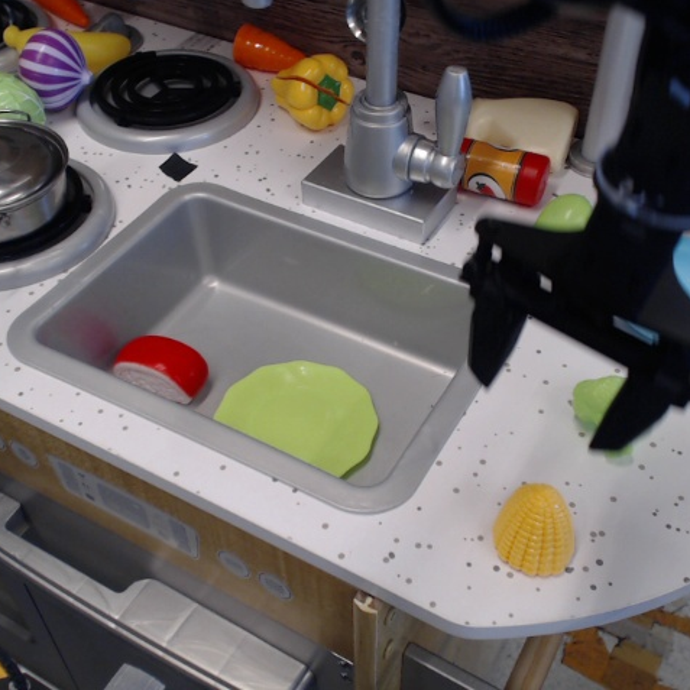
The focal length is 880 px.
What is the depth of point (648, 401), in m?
0.310
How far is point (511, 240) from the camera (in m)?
0.313
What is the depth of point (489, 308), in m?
0.324
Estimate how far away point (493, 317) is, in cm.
32.5
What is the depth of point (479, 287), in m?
0.333
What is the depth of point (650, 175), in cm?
26.2
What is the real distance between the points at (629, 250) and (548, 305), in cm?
4.6
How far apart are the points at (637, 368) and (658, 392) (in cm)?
1.4
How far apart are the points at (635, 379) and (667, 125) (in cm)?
9.7
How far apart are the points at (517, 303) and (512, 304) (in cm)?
0.3
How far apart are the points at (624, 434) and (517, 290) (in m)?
0.067
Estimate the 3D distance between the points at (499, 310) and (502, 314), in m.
0.002
